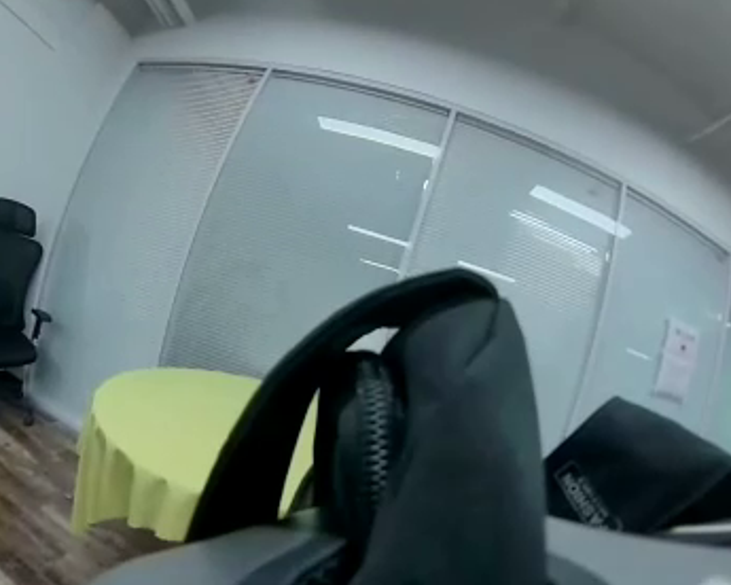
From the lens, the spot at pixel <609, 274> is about 5.1 feet away.
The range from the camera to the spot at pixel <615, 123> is 5.5 feet.
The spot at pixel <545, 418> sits 4.8 feet from the camera.
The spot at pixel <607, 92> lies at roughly 5.6 feet from the camera.
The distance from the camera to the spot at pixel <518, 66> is 5.7 feet.
